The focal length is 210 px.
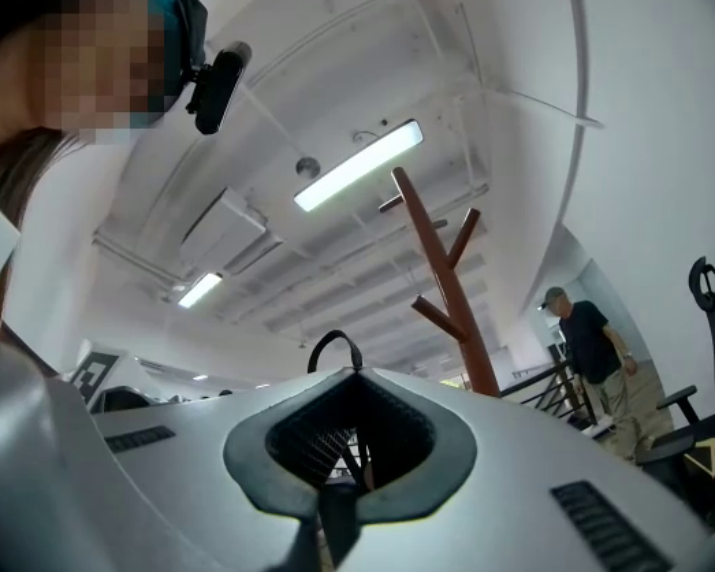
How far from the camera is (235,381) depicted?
3.977 metres

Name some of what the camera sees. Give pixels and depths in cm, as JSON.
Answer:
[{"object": "rack", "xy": [455, 299], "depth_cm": 25.9}]

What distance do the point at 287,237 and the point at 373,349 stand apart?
144.36 inches

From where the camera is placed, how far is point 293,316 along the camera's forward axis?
4.498 metres

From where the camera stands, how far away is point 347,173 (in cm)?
158.9

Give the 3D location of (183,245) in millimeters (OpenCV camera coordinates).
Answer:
(-1882, -389, 1845)

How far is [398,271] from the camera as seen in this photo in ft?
12.494

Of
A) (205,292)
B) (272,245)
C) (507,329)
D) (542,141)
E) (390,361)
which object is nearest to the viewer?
(542,141)

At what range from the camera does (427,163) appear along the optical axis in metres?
2.182

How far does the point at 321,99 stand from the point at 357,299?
3.484 m

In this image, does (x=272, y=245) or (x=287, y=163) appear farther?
(x=272, y=245)

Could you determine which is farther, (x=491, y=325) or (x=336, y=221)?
(x=491, y=325)

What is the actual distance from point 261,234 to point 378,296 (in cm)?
280.3

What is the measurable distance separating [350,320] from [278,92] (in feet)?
14.412

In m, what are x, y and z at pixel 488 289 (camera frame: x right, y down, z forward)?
(3.219, 0.139, 4.557)

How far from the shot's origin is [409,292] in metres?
4.397

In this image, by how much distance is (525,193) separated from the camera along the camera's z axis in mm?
1661

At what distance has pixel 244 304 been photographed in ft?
13.045
